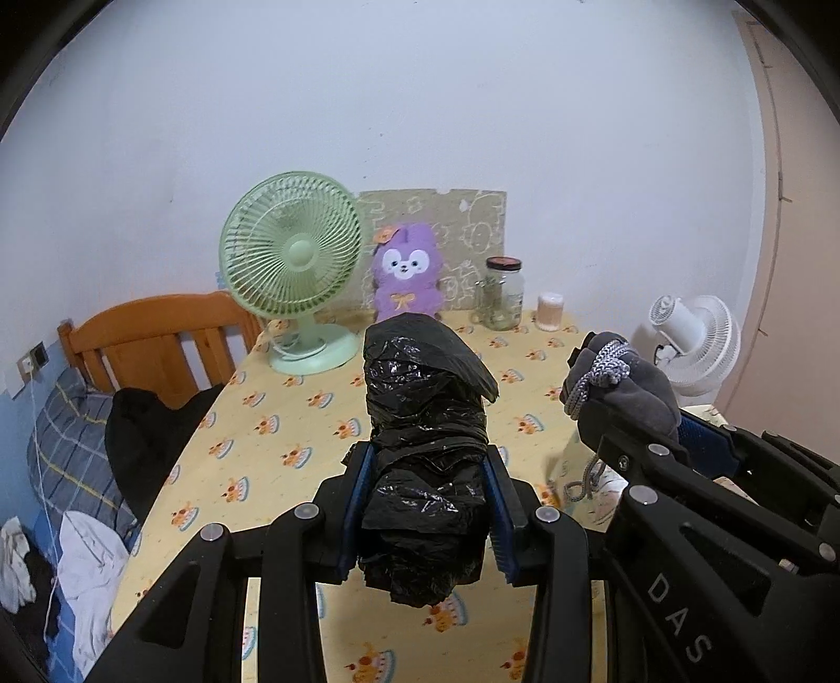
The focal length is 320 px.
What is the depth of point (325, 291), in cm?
46.5
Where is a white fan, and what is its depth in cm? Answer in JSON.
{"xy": [701, 333], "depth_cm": 60.5}
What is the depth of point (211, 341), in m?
0.710
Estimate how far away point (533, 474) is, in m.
0.336
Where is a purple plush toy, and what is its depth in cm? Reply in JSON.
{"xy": [407, 261], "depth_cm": 61.1}
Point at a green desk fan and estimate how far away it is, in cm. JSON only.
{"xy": [290, 245], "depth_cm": 38.2}
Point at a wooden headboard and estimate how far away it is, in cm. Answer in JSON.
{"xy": [158, 359], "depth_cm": 71.5}
